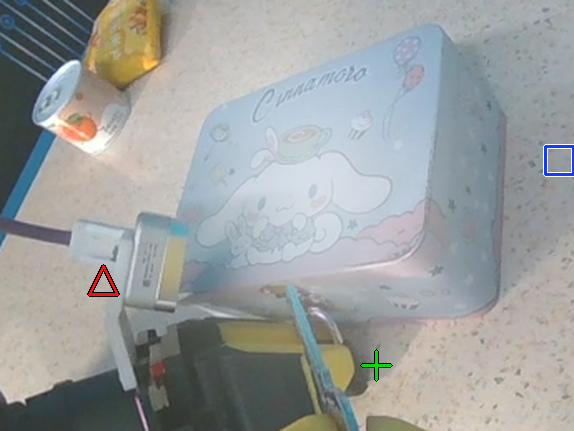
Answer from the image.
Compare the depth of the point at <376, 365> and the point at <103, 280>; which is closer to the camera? The point at <376, 365>
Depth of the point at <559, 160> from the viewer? Approximately 31.7 cm
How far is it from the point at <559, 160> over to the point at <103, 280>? Approximately 39.1 cm
